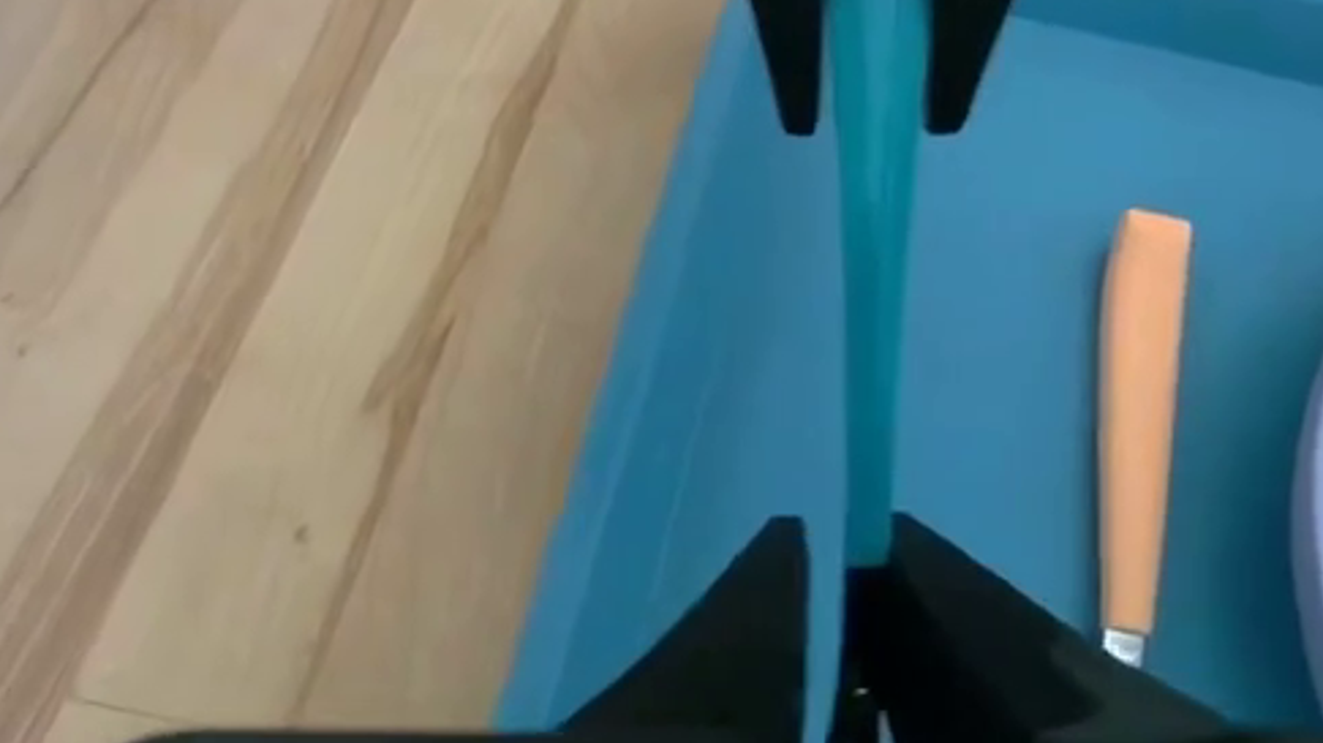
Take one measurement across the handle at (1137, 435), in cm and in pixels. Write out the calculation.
Physical span ~ 1.6 cm
Endpoints: (1101, 432), (1171, 438)
Span in the image = sqrt((1171 - 1101)**2 + (438 - 432)**2) = 70 px
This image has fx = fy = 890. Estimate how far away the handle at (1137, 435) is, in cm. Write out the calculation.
Depth = focal length * physical span / span in the image = 890 * 1.6 / 70 = 20.3 cm
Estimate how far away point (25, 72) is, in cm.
22.9
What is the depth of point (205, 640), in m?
0.176
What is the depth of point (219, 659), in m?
0.175
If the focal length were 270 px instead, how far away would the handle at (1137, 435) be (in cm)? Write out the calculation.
Depth = focal length * physical span / span in the image = 270 * 1.6 / 70 = 6.2 cm
